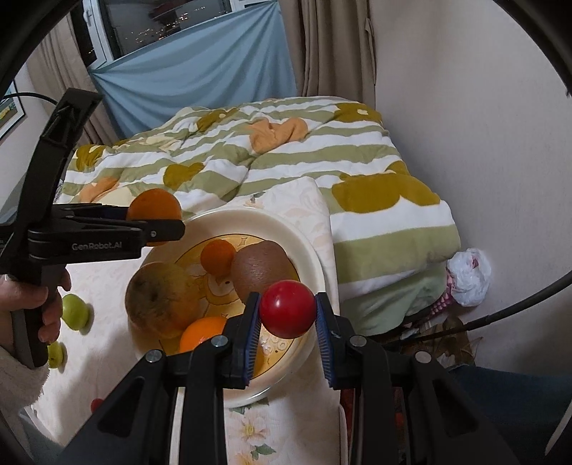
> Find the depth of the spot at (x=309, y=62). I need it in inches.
about 33.4 in
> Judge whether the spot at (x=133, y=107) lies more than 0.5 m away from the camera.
yes
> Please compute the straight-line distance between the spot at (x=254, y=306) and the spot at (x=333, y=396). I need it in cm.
about 11.0 cm
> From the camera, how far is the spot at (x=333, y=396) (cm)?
about 13.9 cm
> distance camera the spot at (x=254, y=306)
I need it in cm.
about 10.0 cm
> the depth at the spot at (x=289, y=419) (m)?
about 0.140 m
